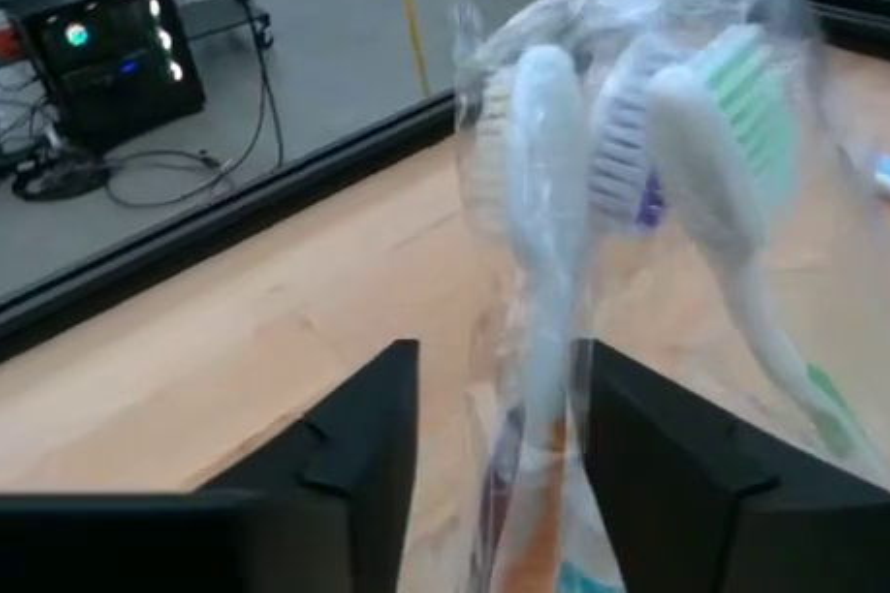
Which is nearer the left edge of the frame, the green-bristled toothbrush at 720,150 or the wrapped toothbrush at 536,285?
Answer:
the wrapped toothbrush
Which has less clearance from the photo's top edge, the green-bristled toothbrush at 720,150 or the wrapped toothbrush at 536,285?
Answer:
the green-bristled toothbrush
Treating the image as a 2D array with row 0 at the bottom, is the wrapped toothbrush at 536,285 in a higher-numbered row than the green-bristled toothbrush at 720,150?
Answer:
no
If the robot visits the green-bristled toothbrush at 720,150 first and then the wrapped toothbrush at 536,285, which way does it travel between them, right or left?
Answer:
left
